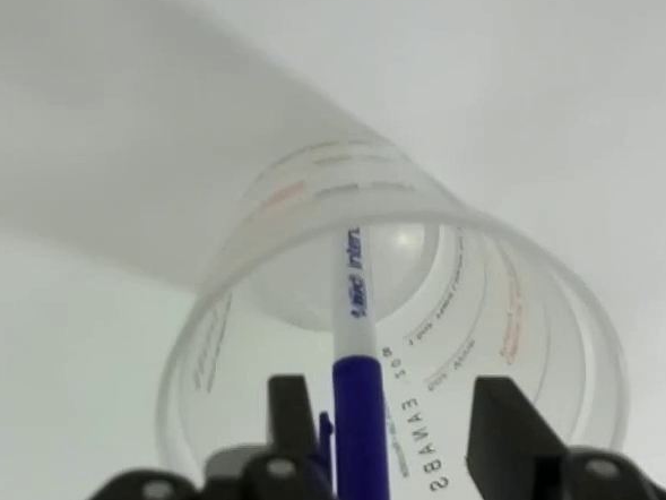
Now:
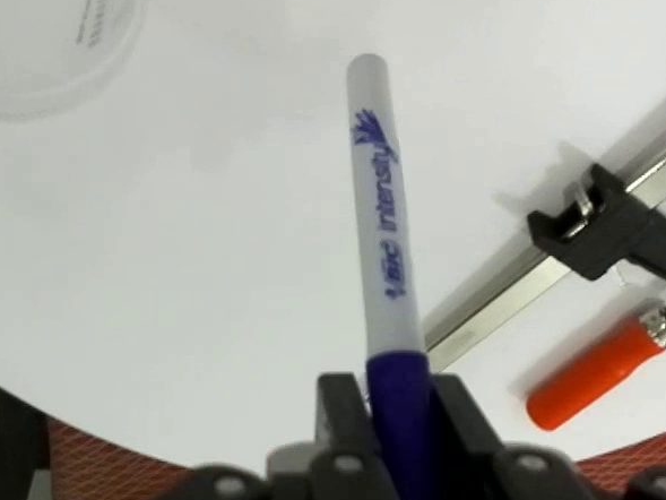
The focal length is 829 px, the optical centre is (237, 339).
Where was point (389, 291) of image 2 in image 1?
moved
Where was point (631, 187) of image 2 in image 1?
out of view
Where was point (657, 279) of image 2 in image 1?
out of view
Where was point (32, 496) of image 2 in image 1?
out of view
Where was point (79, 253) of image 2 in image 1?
out of view
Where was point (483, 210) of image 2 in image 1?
out of view
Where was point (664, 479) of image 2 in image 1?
on the gripper
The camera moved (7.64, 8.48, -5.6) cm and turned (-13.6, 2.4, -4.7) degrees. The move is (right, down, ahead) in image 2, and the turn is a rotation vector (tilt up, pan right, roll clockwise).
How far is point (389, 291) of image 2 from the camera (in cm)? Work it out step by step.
Same point in image 1: it moved, so can't triangulate
Depth ≈ 17.3 cm
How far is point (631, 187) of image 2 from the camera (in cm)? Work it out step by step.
Same point in image 1: out of view, so can't triangulate
Depth ≈ 38.0 cm
